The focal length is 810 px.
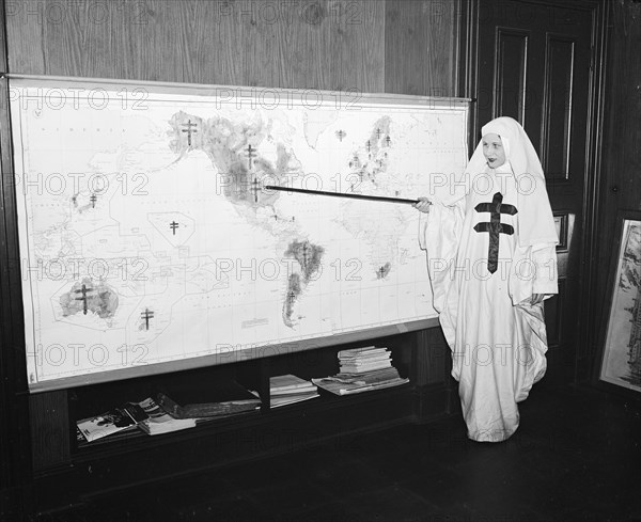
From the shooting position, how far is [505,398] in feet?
11.9

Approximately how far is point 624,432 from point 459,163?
4.76 ft

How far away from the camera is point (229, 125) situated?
309 cm

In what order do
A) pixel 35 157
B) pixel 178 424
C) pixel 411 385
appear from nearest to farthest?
pixel 35 157, pixel 178 424, pixel 411 385

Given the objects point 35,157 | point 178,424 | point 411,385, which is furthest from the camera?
point 411,385

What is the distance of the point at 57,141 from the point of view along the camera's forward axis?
2756mm

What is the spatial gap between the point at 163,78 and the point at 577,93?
7.14ft

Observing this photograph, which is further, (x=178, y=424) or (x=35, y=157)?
(x=178, y=424)

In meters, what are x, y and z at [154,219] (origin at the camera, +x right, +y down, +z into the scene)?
(-0.61, -0.15, 2.97)

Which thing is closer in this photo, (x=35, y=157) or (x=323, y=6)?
(x=35, y=157)

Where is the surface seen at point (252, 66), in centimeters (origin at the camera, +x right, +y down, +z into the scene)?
(-29, -83, 348)

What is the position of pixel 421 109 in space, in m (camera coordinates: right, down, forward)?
(0.45, -0.67, 3.62)

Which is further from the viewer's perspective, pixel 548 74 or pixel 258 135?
pixel 548 74

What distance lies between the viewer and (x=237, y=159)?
3.13 meters

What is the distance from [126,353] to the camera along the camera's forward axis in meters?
2.97

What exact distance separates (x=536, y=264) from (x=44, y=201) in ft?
6.65

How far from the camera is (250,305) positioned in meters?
3.23

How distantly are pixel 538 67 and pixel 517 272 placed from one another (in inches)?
45.8

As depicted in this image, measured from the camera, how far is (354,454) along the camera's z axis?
3.48 metres

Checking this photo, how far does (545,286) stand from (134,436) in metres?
1.81

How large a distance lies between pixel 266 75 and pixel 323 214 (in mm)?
668

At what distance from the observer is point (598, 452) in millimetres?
3508

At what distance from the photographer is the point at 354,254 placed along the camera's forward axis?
3508 millimetres
